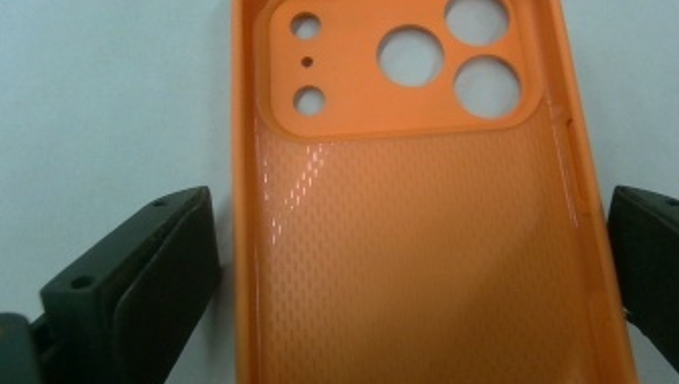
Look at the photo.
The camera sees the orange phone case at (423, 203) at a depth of 0.10m.
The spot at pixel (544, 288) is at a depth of 0.09m.
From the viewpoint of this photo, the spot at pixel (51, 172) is 0.11m away.
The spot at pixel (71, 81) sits 0.11m from the camera.
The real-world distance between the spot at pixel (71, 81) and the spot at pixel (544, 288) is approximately 0.12m.
